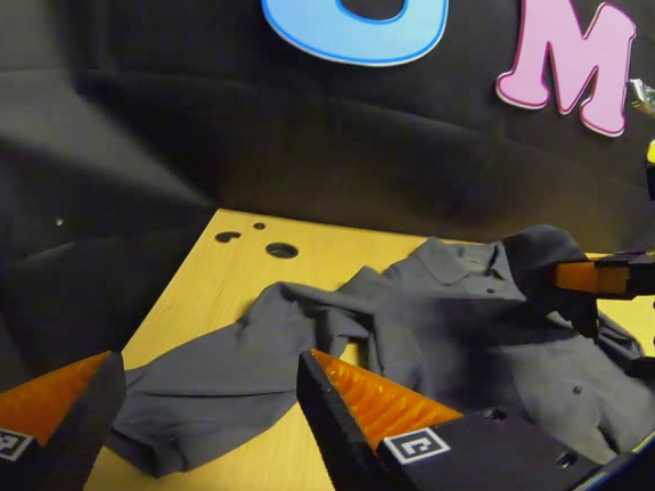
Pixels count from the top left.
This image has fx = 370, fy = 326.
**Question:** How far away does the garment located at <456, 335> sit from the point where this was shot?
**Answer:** Somewhere near 0.475 meters.

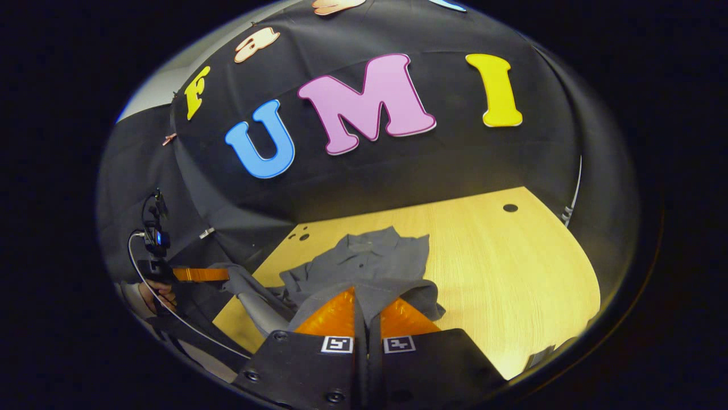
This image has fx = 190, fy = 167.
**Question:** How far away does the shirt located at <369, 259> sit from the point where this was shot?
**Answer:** Somewhere near 0.519 meters.

